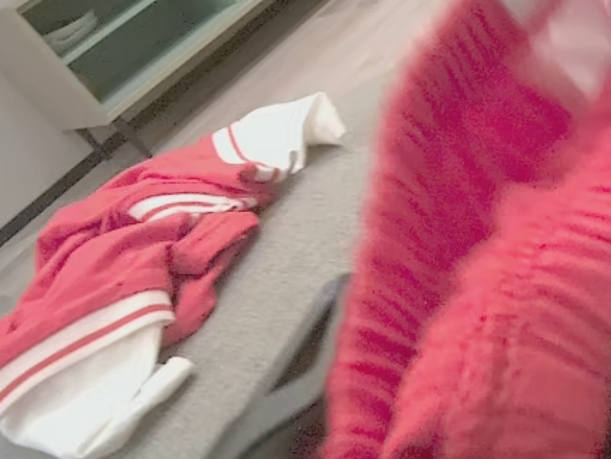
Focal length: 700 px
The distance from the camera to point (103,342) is 32.0cm.
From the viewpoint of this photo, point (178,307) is 32.6cm away.
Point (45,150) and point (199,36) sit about 58.8cm from each other.
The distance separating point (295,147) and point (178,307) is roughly 12.0cm.
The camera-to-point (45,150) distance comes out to 232.1cm.
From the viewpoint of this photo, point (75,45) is 210.7cm away.
